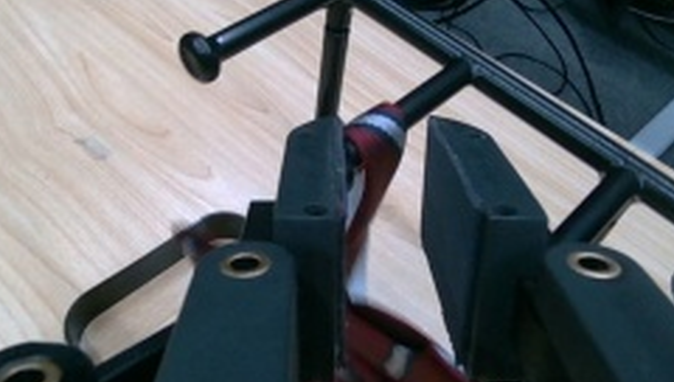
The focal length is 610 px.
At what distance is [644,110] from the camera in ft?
4.775

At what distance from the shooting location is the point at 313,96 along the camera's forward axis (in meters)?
0.408

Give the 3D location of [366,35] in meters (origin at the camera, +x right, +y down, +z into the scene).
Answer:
(0.023, -0.119, 0.459)

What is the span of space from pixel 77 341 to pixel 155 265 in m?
0.047

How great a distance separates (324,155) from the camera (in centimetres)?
9.4

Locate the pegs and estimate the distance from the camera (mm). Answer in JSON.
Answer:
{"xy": [203, 57], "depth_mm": 139}

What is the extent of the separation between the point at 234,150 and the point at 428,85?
0.801 feet

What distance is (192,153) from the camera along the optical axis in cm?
36.3

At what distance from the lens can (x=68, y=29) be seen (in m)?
0.419

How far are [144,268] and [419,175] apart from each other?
174 mm

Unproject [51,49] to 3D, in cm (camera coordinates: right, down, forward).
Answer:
(-19.3, -9.6, 40.4)

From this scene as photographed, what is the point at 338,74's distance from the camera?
188mm

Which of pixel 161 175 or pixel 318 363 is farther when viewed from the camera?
pixel 161 175

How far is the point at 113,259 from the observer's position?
0.312m

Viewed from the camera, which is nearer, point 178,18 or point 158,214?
point 158,214

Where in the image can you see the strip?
(377,141)

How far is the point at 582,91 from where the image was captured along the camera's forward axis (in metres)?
1.470

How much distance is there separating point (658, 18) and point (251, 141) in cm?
163.2

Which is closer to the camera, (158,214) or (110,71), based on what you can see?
(158,214)
